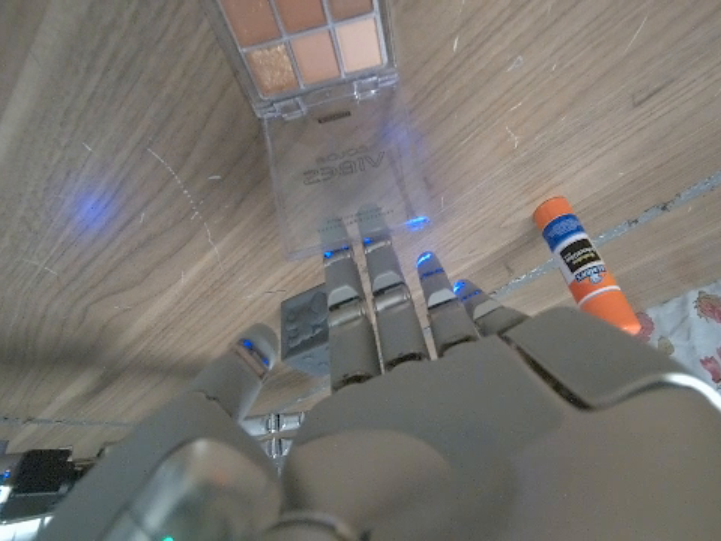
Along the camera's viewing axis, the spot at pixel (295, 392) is 0.515 meters out.
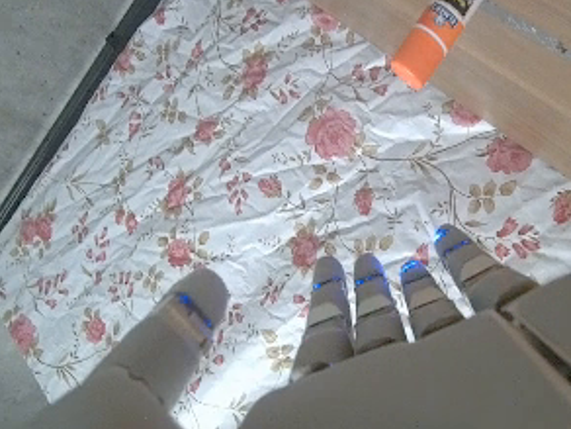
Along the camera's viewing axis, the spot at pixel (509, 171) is 0.558 meters out.
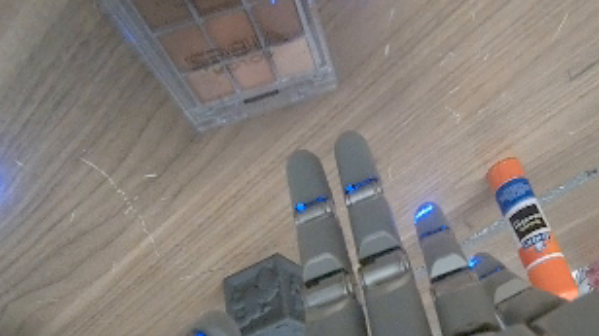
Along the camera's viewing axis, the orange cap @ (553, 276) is 0.253 meters out.
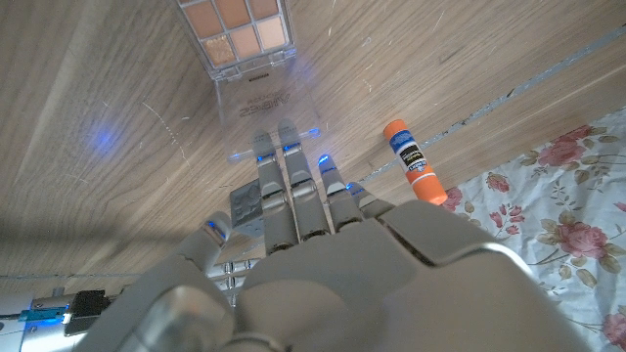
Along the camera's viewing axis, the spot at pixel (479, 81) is 0.257 meters out.
